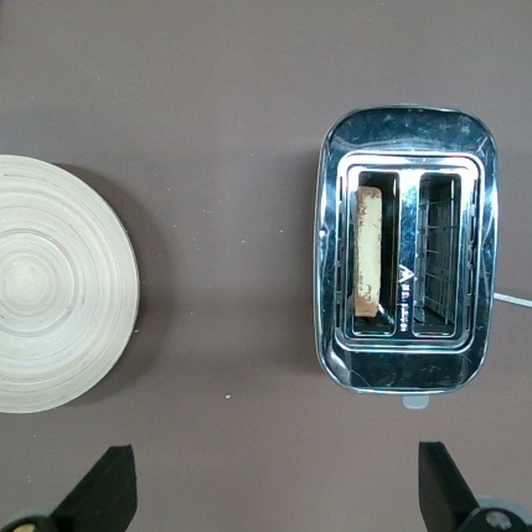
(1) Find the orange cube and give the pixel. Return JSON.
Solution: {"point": null}
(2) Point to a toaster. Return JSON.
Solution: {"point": [409, 264]}
